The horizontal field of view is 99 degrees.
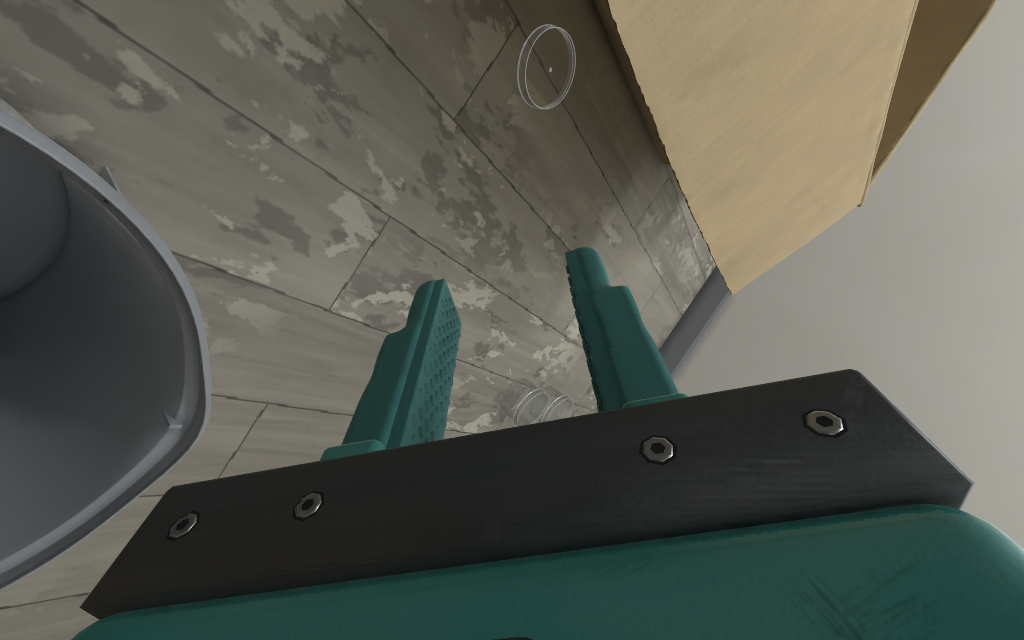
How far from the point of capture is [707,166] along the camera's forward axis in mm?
447

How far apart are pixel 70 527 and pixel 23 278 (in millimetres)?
252

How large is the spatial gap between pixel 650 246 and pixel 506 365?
1.700ft

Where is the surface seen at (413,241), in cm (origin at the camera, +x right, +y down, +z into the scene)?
(-14.2, -11.3, 62.9)

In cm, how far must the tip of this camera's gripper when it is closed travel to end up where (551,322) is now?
85.3

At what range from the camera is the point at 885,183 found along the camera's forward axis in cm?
141.2

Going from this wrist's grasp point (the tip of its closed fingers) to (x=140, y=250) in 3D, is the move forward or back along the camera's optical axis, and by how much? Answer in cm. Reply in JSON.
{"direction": "forward", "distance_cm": 8.1}

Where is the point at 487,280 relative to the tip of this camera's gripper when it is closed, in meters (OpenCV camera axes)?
(-0.043, -0.060, 0.627)

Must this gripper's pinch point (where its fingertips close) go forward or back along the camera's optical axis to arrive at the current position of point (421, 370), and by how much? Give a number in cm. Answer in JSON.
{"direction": "back", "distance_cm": 4.4}

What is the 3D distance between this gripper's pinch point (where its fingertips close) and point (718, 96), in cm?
33.7

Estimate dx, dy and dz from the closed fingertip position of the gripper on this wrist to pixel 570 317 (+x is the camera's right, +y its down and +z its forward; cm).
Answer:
(14.1, 0.5, 89.7)

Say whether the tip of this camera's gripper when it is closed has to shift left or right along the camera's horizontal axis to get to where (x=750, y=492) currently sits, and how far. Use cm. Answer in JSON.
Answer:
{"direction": "right", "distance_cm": 2.8}

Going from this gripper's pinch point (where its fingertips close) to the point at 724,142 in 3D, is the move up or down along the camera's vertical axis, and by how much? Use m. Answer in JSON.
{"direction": "up", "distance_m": 0.163}

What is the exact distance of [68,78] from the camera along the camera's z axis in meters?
0.34

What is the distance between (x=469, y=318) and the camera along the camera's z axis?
0.80 meters

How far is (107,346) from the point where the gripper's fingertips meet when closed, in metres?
0.32

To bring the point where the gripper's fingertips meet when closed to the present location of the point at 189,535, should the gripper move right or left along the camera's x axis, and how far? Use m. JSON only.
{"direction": "left", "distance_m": 0.047}

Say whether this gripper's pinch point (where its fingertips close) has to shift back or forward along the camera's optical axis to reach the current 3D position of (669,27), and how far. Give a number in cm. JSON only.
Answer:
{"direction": "forward", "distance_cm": 15.0}

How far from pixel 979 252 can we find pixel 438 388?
177.8 cm

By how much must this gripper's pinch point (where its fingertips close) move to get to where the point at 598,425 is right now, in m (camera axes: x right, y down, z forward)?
(0.013, 0.026, -0.089)
